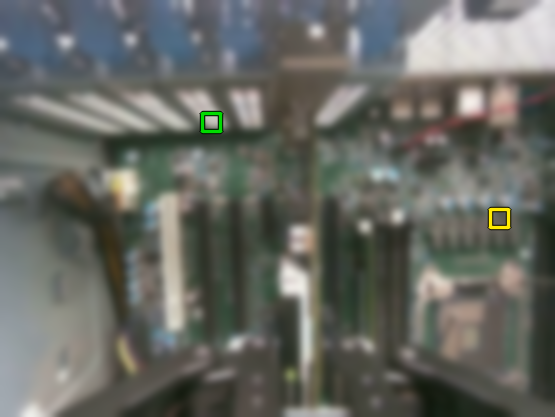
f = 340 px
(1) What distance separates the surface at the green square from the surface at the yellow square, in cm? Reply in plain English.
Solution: It's about 19.7 centimetres.
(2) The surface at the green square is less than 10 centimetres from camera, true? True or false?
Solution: false
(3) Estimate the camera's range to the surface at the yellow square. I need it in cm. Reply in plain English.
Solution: It's about 22.8 centimetres away.
